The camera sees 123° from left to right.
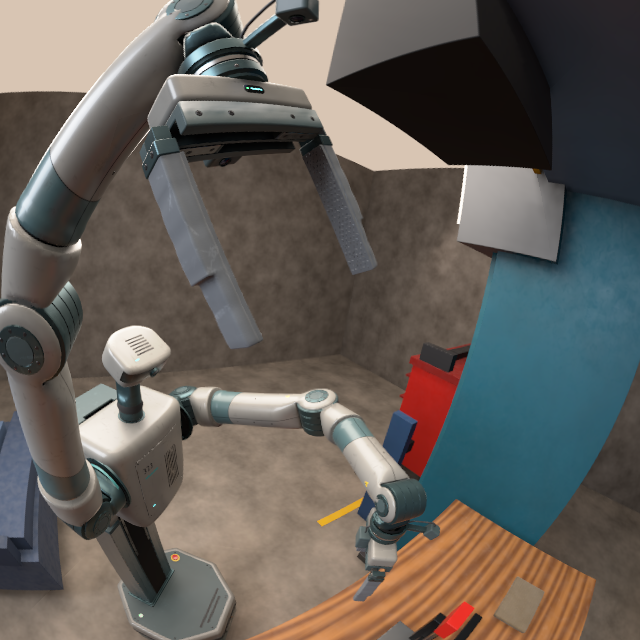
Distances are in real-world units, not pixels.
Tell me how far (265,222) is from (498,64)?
3791 millimetres

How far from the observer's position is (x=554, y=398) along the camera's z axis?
2.854 ft

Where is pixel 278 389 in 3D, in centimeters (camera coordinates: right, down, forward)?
(-52.6, 88.2, 367.9)

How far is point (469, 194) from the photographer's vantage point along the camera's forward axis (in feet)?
3.518

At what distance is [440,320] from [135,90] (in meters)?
4.034

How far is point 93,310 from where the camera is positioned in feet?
8.818

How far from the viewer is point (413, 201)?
4.014 meters

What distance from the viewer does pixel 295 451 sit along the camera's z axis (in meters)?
2.554

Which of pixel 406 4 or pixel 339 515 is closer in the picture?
pixel 406 4

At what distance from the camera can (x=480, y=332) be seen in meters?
1.139

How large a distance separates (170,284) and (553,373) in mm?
3595

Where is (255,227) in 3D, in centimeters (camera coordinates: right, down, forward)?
(-83.6, -119.9, 366.8)

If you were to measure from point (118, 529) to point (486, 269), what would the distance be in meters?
3.956

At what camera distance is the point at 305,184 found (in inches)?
153.62

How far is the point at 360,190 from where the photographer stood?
4.527 m

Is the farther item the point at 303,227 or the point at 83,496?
the point at 303,227

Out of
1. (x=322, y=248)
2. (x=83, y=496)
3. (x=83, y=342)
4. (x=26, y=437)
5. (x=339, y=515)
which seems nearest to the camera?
(x=26, y=437)

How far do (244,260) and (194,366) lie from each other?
5.104 ft

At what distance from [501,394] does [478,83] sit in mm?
1156

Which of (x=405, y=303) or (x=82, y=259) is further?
(x=405, y=303)

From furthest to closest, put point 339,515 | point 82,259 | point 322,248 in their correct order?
point 322,248 → point 82,259 → point 339,515

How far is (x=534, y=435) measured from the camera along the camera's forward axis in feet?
3.021

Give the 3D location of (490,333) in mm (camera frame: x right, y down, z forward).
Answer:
(712, 56, 1102)
